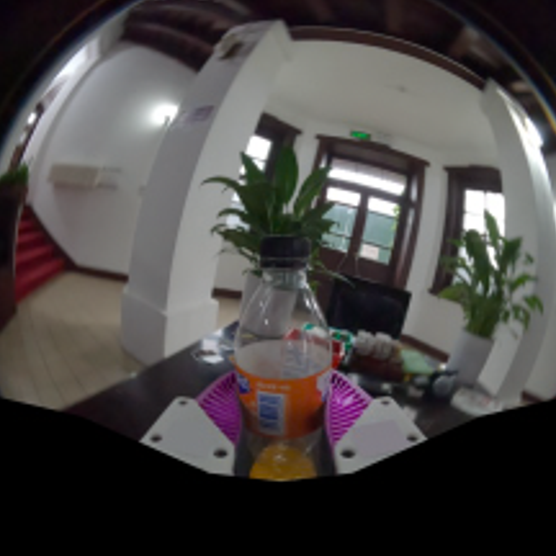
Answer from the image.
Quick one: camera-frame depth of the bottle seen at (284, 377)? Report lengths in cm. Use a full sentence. The bottle seen at (284, 377) has a depth from the camera of 9.3 cm.
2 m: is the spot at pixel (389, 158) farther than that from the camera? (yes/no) yes
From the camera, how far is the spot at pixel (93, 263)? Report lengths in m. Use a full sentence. The spot at pixel (93, 263) sits 2.269 m from the camera.
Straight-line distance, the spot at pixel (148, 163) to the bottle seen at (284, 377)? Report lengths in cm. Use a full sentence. Measured point to point, the spot at pixel (148, 163) and the bottle seen at (284, 377) are 339.0 cm apart.
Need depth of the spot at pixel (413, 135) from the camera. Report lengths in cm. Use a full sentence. The spot at pixel (413, 135) appears at a camera distance of 255.8 cm.
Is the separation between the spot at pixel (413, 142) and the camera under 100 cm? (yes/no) no
